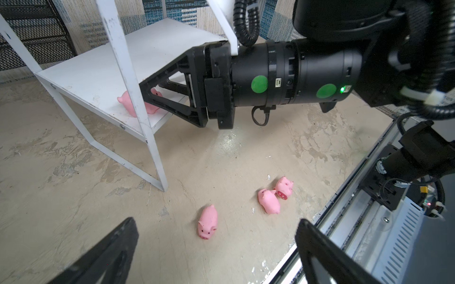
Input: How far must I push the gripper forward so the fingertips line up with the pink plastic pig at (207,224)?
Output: 4.5 in ahead.
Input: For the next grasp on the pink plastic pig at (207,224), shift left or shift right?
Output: I'd say left.
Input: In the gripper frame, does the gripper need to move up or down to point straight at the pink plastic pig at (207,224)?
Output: It's down in the gripper's frame.
